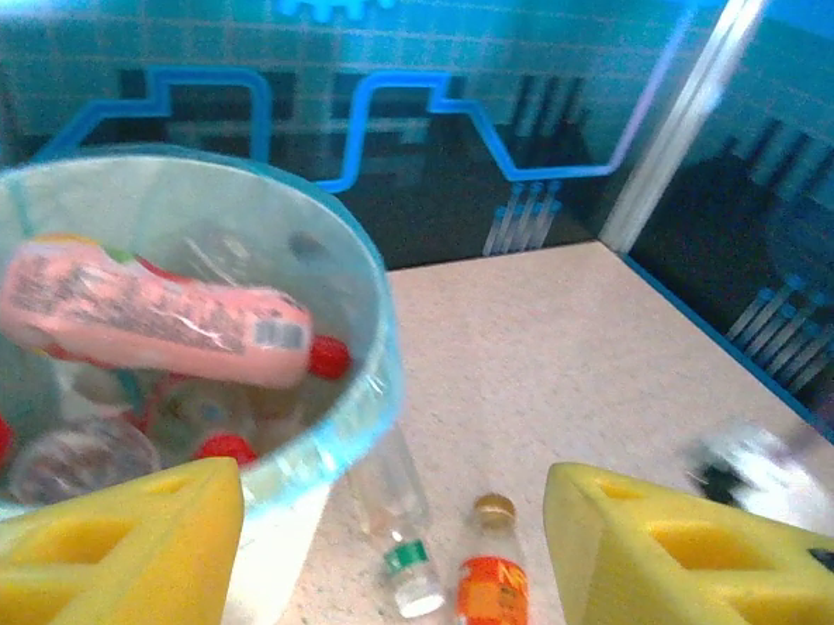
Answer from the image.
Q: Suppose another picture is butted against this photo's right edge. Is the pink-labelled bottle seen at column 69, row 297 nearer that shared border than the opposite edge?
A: no
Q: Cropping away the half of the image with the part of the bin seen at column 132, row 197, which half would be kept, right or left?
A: right
